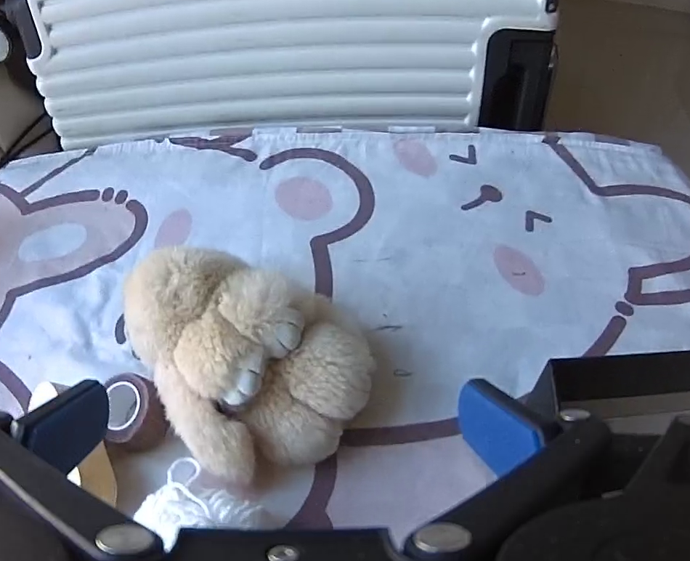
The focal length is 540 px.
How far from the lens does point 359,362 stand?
273mm

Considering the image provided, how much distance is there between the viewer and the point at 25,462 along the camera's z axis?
0.07 metres

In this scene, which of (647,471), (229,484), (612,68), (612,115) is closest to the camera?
(647,471)

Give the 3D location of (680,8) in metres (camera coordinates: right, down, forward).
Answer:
(0.896, -0.677, 1.076)

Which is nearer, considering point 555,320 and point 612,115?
point 555,320

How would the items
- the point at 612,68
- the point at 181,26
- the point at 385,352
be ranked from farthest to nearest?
the point at 612,68
the point at 181,26
the point at 385,352

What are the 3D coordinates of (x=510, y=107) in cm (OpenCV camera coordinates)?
(15.5, -15.5, 46.4)

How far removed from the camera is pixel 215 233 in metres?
0.40

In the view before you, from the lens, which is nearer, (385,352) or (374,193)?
(385,352)

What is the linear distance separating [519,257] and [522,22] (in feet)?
0.64

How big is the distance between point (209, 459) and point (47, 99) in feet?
1.28

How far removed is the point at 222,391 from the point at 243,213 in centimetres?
19.1

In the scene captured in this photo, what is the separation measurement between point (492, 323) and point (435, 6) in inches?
9.71

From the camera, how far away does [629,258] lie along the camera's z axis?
0.37 metres

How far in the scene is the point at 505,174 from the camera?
428 millimetres

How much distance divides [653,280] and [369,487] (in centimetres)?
25.3

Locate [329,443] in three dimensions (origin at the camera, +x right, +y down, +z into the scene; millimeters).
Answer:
(-7, 84, 272)

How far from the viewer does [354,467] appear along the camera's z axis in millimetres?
284

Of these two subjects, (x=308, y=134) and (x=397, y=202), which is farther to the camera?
(x=308, y=134)

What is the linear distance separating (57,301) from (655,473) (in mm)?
396

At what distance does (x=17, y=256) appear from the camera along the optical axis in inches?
15.73

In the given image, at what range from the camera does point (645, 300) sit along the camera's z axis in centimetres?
34.5

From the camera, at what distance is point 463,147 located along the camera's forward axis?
44.3 cm
